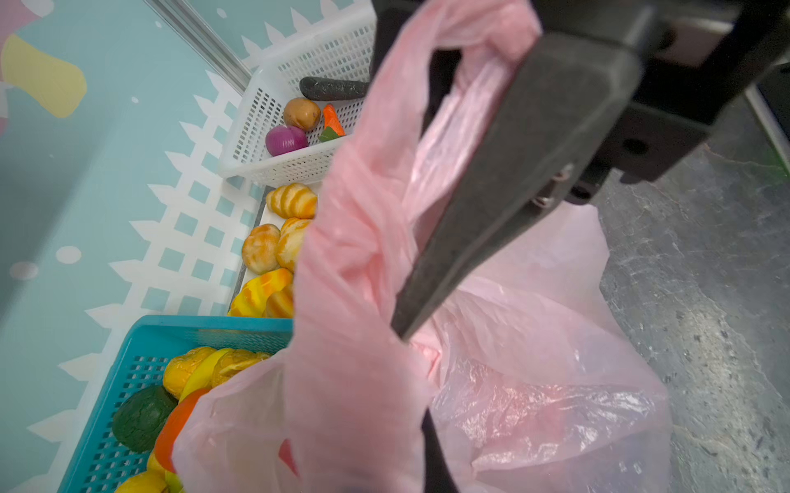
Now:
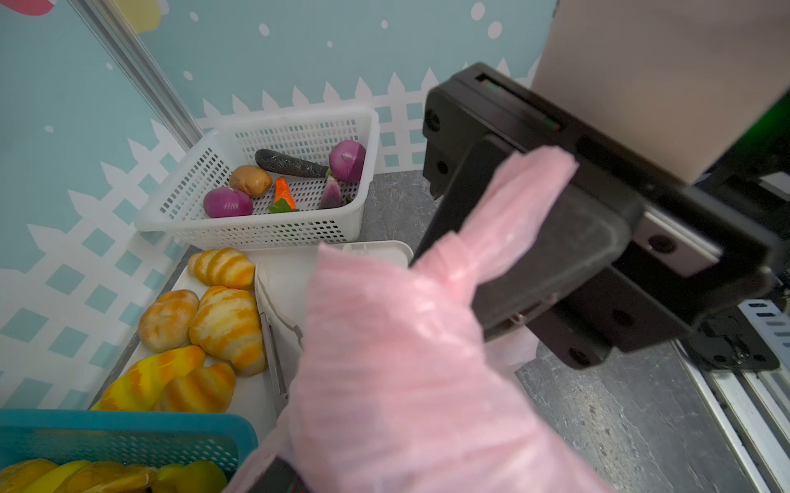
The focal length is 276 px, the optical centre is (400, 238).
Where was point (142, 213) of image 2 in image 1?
[221, 161]
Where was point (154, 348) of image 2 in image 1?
[256, 271]
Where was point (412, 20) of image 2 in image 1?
out of view
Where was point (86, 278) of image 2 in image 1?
[199, 222]
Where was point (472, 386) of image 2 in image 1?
moved
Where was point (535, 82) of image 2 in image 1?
moved
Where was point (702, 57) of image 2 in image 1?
out of view
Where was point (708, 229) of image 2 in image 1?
moved
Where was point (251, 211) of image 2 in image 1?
[306, 145]
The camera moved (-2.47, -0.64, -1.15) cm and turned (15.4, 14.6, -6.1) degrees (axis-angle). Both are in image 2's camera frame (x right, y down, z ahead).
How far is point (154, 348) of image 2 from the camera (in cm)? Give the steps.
Match in image 1: (256, 271)
Lens distortion: small
With the camera's turn undone = (256, 271) rotated by (-15.4, -14.6, 6.1) degrees = (125, 342)
Shift in x = 125 - 154 = -29 px
Pixels from centre = 125 - 400 = -275 px
Depth = (focal length * move right - pixels from centre * move ahead) / shift = (276 * (-2.47) - (-275) * (-1.15)) / (-29) = (-681.72 - 316.25) / (-29) = -997.97 / (-29) = 34.4 cm
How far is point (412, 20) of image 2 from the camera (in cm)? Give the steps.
Match in image 1: out of view, so can't triangulate
Depth ~ 41.6 cm
